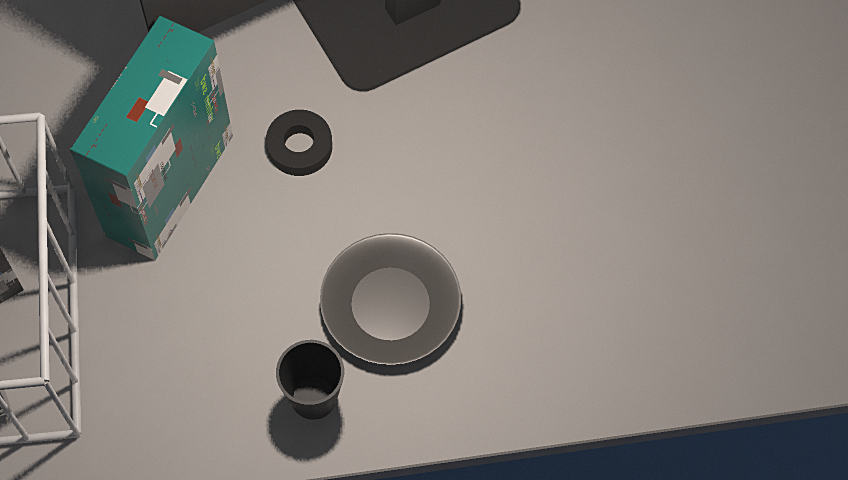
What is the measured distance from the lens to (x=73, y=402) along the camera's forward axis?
5.140ft

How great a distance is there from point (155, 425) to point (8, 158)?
11.95 inches

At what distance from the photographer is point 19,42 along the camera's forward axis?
5.710ft

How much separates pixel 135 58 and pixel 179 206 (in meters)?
0.189

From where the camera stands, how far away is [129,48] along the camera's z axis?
1.740 metres

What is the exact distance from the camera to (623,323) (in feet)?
5.317

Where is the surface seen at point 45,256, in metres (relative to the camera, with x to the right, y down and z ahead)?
(-0.347, 0.015, 1.458)

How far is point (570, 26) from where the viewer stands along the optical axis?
1762 mm

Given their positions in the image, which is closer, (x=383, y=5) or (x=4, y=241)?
(x=4, y=241)

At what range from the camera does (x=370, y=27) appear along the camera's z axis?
174.5 cm

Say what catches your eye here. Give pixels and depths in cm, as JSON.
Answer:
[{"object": "plate", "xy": [390, 298], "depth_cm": 162.3}]

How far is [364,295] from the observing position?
1.623 meters

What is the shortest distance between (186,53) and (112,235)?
0.762 ft

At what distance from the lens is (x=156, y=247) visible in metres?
1.624

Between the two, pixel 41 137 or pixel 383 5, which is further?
pixel 383 5

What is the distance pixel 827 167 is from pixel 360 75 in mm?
510

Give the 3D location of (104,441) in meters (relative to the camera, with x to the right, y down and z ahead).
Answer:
(-0.313, 0.198, 1.560)

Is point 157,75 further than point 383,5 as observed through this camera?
No
